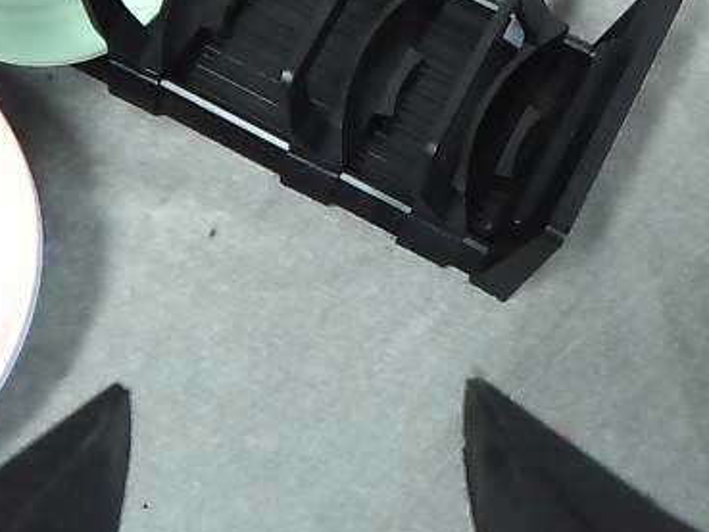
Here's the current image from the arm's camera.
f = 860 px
Prompt: how far away is the surface at <154, 108> from the camera in this shot
Report lengths in cm. Digits only.
Response: 34.0

Prompt: Find the black plastic dish rack. Give the pixel, then the depth in cm.
Response: <404, 98>, 33.4 centimeters

